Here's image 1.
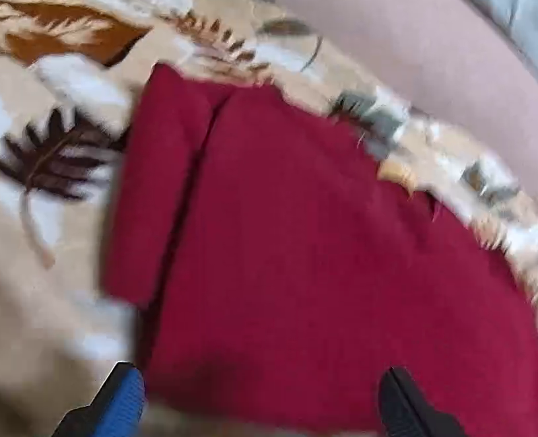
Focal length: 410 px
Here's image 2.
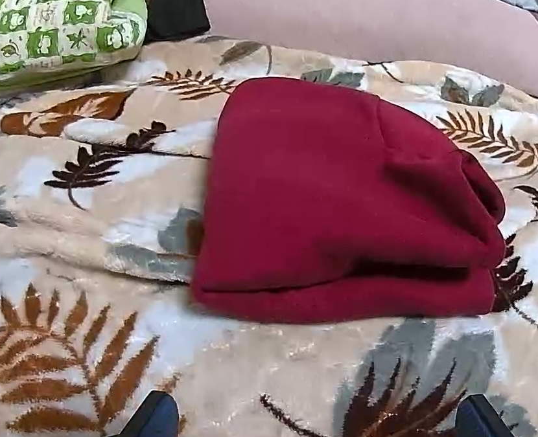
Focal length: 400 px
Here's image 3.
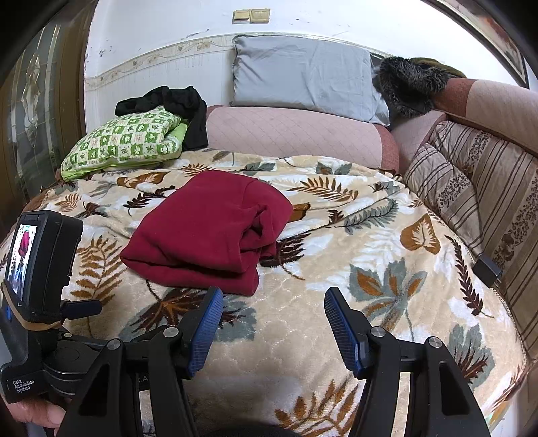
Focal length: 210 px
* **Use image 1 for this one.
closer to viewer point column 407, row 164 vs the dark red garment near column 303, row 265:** the dark red garment near column 303, row 265
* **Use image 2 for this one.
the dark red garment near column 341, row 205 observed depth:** 21.5 centimeters
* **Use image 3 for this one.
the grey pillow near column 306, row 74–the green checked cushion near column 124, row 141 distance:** 68.7 centimeters
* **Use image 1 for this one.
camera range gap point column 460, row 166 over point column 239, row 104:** 26.0 centimeters
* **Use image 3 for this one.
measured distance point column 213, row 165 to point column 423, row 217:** 62.3 centimeters
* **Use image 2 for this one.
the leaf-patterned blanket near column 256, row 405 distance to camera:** 17.5 centimeters
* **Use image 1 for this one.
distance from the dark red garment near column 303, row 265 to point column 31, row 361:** 13.2 centimeters
